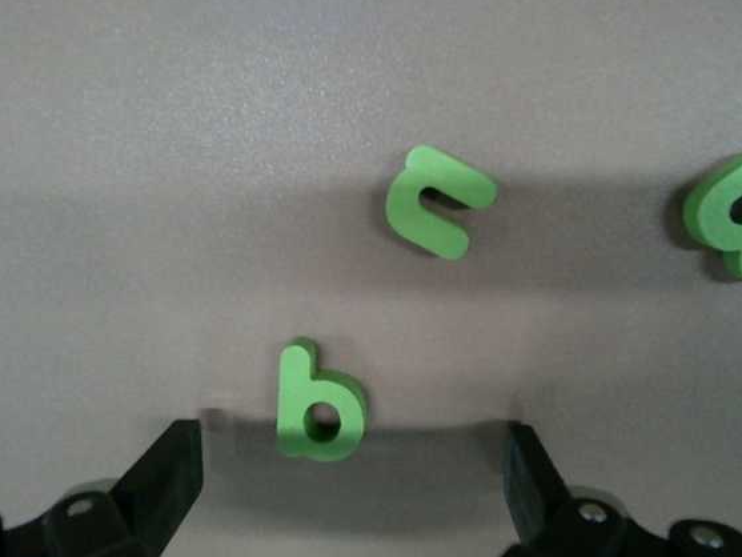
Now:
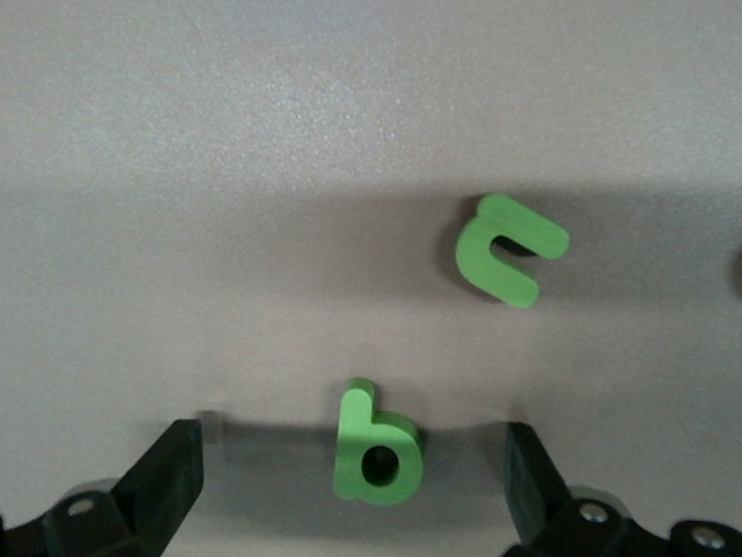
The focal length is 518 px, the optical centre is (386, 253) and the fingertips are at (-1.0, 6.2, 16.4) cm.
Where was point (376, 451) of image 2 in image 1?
[318, 407]
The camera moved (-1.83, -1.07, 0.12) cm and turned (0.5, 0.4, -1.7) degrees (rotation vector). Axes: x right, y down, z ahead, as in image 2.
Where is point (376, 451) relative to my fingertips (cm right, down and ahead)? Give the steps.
Same point in image 1: (318, 407)
Lens distortion: small
With the camera's turn undone = (318, 407) rotated by (-0.5, -0.4, 1.7) degrees = (310, 410)
Disparity in x = 310 − 376 = -66 px
Pixels from centre = 310 − 386 = -76 px
Depth = (focal length × move right − pixels from centre × move ahead) / disparity = (518 × (-1.83) − (-76) × 0.12) / (-66) = (-947.94 − (-9.12)) / (-66) = -938.82 / (-66) = 14.2 cm
Right of the camera = (x − centre x) × depth / focal length = (376 − 386) × 14.2 / 518 = -0.3 cm
Down from the camera = (y − centre y) × depth / focal length = (451 − 253) × 14.2 / 518 = 5.4 cm
From the fingertips = (right, down, depth) − fingertips = (-0.3, 5.4, 14.2) − (-1.0, 6.2, 16.4) = (0.7, -0.8, -2.2) cm
Between the fingers? yes
